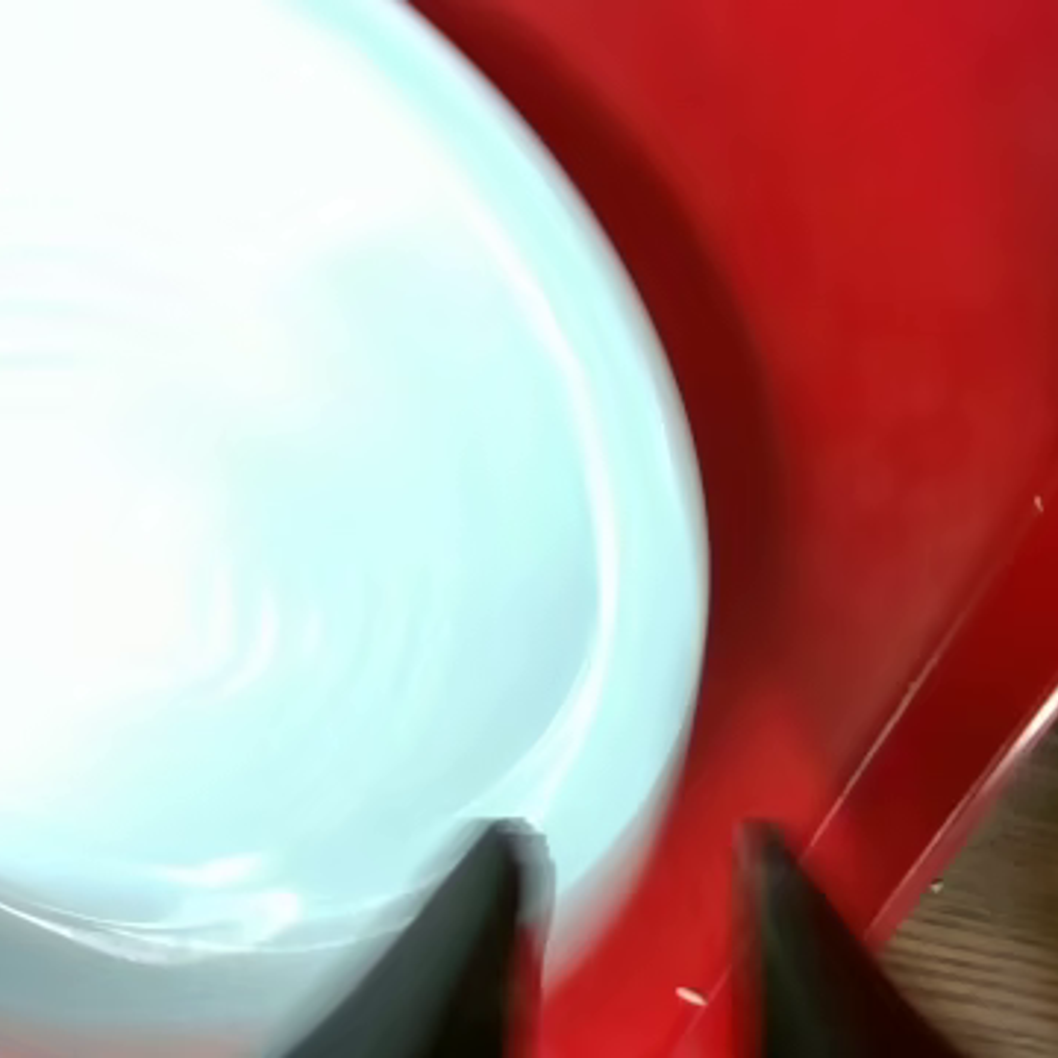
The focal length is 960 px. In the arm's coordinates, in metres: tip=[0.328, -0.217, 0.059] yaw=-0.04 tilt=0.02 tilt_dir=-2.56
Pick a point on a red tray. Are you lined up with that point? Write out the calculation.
Red tray: pixel (1012, 230)
Where the gripper would land: (640, 560)
Gap right in the image ≈ 0.050 m
Gap up in the image ≈ 0.052 m
Image right, in the arm's axes = (cos(yaw), sin(yaw)) = (cos(-0.04), sin(-0.04)) = (0.999, -0.040)
Image up, in the arm's axes = (-sin(yaw), cos(yaw)) = (0.040, 0.999)
Move = gap right × image right + gap up × image up = 0.050 × (0.999, -0.040) + 0.052 × (0.040, 0.999) = (0.052, 0.050) m
New position = tip + move = (0.328, -0.217) + (0.052, 0.050) = (0.380, -0.167) m
Length of the move = √(0.052² + 0.050²) = 0.072 m
Lined up (within 0.02 m)? 0.072 ≥ 0.02, so no
